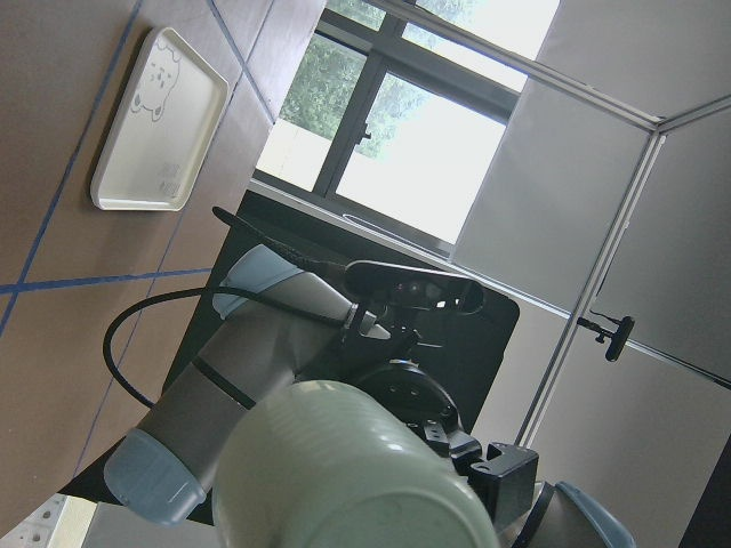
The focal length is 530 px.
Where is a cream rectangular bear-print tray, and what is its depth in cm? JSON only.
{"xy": [174, 102], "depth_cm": 71.3}
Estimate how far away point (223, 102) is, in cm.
86.6
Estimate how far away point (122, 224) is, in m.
0.717
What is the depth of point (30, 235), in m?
0.524
